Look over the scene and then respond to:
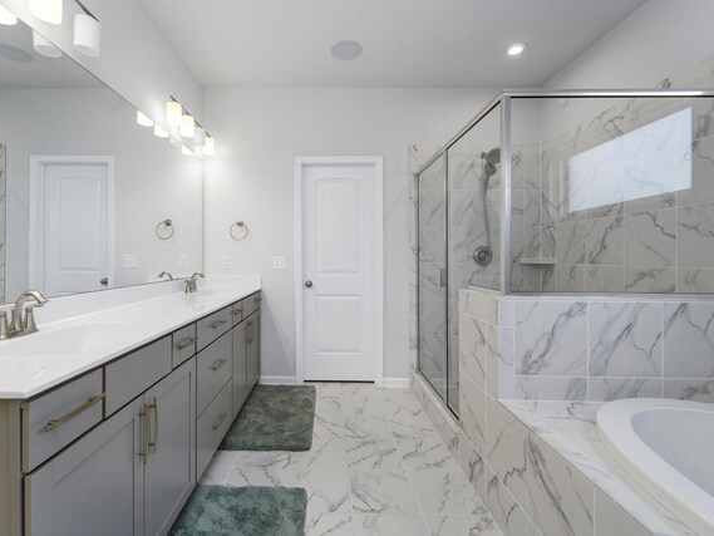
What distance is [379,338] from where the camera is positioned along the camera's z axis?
284cm

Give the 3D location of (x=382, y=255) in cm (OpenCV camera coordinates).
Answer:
(22, -11, 284)

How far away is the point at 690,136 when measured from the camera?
161 cm

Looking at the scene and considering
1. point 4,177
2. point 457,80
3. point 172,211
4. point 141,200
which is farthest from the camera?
point 457,80

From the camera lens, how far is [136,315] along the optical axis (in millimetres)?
1574

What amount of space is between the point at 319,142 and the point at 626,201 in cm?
223

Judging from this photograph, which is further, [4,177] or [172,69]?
[172,69]

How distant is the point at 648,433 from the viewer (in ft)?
3.72

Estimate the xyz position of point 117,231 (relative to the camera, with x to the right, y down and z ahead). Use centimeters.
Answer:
(-128, -19, 171)

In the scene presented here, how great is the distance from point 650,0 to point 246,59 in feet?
8.67

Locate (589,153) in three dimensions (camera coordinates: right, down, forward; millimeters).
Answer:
(1508, -742, 2130)

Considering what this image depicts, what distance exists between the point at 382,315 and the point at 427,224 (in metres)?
0.87

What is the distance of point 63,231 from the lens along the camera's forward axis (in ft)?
4.57

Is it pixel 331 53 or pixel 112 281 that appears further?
pixel 331 53

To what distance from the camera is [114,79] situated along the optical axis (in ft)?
5.75

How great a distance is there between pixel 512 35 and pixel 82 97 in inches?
103

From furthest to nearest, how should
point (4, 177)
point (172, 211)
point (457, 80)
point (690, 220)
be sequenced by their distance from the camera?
point (457, 80) > point (172, 211) > point (690, 220) > point (4, 177)

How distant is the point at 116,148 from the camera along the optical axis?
1.71 metres

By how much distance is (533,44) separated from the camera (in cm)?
237

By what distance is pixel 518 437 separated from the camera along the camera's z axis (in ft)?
4.02

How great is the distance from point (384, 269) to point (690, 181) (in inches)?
75.6

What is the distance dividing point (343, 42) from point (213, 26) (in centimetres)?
86
